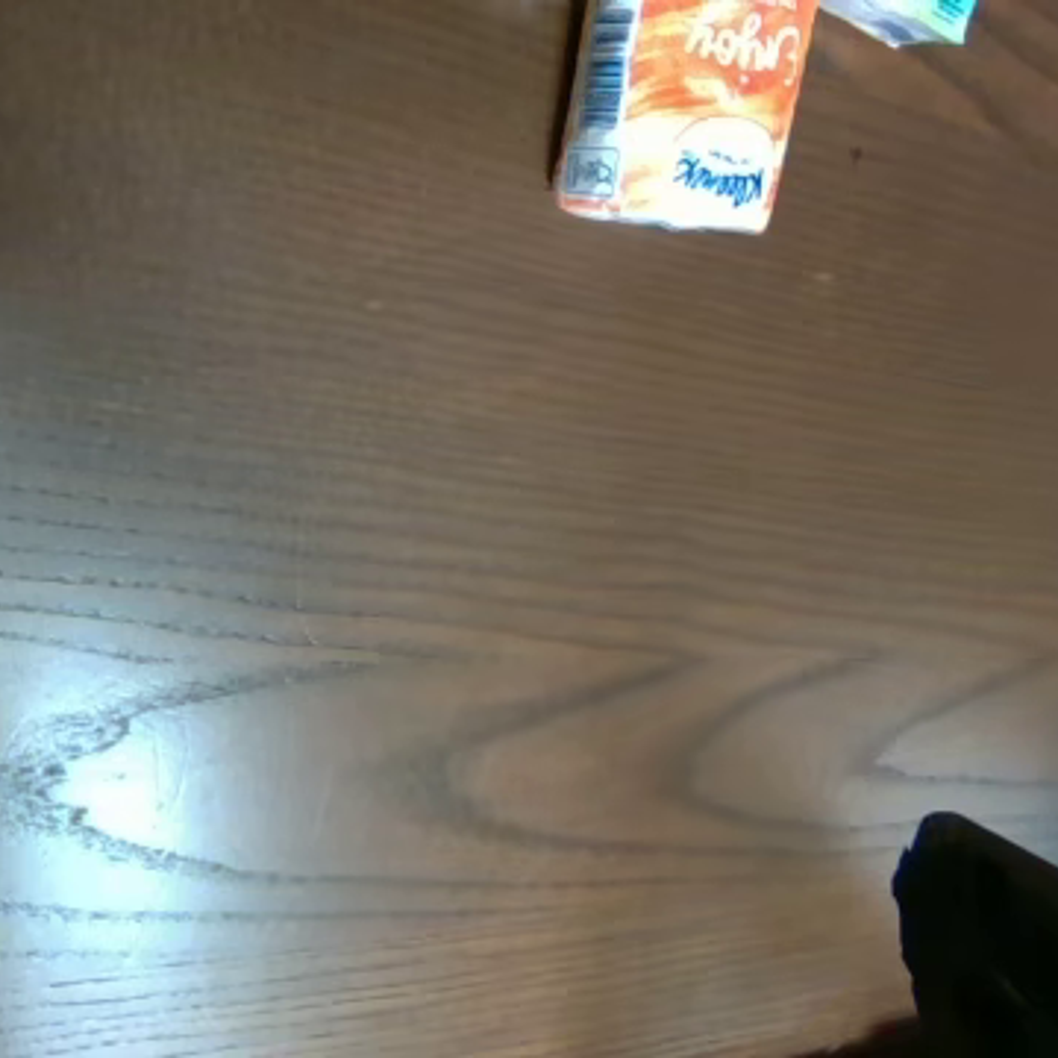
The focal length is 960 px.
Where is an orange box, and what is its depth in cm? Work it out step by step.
Position in the image: (692, 63)
Endpoints: (574, 86), (788, 123)
Apparent size = sqrt((788 - 574)**2 + (123 - 86)**2) = 217 px
Actual size ~ 5.3 cm
Distance = focal length * actual size / apparent size = 960 * 5.3 / 217 = 23.4 cm
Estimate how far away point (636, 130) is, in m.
0.224
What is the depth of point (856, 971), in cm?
43.5
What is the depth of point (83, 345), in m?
0.218
